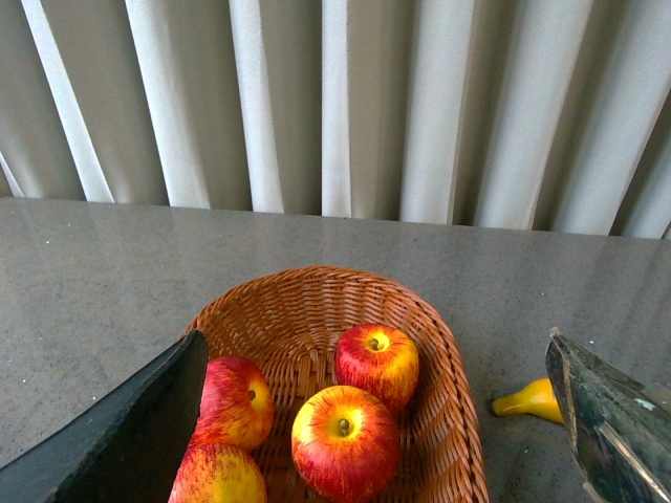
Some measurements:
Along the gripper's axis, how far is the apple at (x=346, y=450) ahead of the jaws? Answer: Something like 87mm.
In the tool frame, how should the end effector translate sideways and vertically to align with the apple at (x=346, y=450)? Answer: Move 1mm left and 164mm down.
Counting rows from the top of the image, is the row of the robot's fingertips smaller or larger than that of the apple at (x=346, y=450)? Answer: The row number is smaller for the robot's fingertips.
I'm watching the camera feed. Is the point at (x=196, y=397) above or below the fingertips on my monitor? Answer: In the photo, the point at (x=196, y=397) is below the fingertips.
